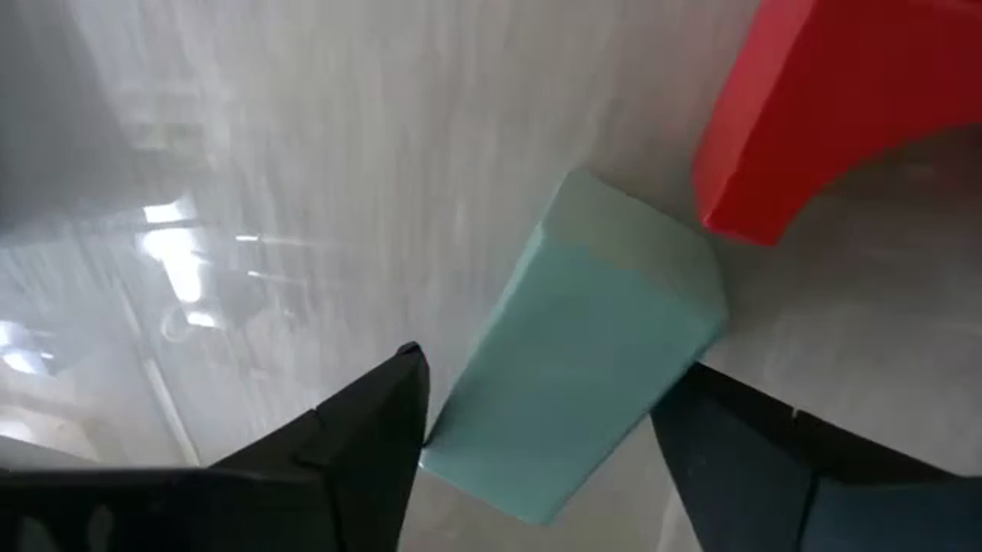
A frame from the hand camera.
Which direction, left or right, is a sideways-moving arm going if it passes over the red arch block @ (806, 108) before the pale mint block @ (577, 362)?
=> left
To put a marker next to the pale mint block @ (577, 362) on the side farthest from the red arch block @ (806, 108), should it go on the right or left of the pale mint block @ (577, 362) in the photo?
=> left
